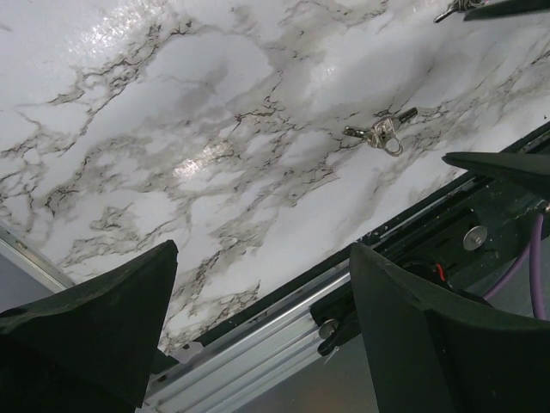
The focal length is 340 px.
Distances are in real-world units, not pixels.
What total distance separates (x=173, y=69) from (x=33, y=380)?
19.9 cm

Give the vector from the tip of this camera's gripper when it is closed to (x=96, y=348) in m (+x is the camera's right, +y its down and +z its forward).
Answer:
(-0.039, 0.016, -0.066)

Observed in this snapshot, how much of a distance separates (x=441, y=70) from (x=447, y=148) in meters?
0.071

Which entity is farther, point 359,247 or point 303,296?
point 303,296

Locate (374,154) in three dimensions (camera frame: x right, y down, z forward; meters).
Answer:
(0.082, -0.048, 0.286)

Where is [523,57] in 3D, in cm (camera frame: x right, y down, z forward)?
(20.9, -13.0, 28.2)

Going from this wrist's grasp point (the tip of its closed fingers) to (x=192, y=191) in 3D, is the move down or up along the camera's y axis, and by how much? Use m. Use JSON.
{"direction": "up", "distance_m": 0.033}

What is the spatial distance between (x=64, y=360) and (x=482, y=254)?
0.413 metres

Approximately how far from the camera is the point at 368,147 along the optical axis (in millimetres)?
282

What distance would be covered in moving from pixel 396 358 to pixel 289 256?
0.725 feet

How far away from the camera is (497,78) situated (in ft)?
0.934

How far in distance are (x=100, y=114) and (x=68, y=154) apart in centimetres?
3.6

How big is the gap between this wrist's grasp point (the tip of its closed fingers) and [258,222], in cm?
13.8

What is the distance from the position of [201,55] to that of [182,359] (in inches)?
11.37

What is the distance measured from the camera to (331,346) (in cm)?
36.9

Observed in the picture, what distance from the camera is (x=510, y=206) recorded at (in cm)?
36.0

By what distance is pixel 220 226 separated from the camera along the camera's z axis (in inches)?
10.97

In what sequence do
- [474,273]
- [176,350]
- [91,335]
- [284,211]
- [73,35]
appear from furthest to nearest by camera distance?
[474,273] > [176,350] > [284,211] > [73,35] > [91,335]

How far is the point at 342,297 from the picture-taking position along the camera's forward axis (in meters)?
0.350

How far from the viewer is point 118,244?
262 mm

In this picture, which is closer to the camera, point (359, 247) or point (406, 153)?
point (359, 247)

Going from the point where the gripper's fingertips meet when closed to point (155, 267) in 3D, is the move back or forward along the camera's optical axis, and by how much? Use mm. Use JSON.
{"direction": "back", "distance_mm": 27}

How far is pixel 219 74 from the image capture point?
0.226 m

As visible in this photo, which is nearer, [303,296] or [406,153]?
[406,153]

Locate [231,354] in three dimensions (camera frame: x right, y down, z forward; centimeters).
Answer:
(-4.8, 15.1, 35.2)

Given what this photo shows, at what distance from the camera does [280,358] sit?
0.373m

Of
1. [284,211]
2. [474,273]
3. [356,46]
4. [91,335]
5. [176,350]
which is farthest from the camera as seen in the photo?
[474,273]
